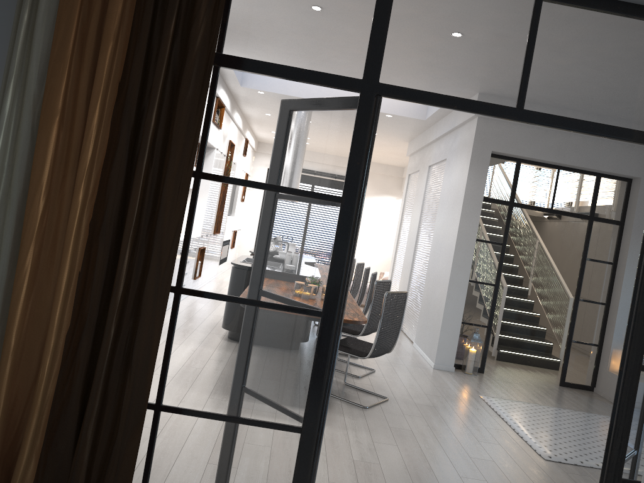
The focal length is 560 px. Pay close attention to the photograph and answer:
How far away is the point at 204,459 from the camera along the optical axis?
8.07 feet

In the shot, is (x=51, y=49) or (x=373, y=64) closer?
(x=51, y=49)

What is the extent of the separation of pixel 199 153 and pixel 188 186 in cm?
43

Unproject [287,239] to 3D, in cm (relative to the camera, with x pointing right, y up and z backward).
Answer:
(-15, -5, -246)

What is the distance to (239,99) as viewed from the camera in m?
2.44

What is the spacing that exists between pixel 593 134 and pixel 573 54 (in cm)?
37

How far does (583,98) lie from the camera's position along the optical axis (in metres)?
2.50

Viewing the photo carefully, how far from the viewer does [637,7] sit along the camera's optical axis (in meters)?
2.49

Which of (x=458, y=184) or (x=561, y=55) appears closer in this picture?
(x=561, y=55)

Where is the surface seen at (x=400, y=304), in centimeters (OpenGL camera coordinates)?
(71, -70, -504)

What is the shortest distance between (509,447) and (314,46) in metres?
3.55

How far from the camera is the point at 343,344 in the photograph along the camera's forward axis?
5046 mm

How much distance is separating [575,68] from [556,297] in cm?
665

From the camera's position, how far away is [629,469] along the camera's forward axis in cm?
253

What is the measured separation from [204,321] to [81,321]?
52 cm

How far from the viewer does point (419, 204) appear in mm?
9196

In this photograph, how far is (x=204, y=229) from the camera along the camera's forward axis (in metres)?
2.45

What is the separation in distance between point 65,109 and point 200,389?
129 cm

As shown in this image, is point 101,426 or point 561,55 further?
point 561,55

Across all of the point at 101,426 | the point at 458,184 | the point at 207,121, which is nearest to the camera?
the point at 101,426

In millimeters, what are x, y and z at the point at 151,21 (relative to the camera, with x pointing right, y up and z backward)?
(-647, 778, -2114)

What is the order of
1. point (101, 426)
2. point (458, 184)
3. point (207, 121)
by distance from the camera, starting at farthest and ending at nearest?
point (458, 184), point (207, 121), point (101, 426)

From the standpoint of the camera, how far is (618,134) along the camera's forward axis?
2.49 metres
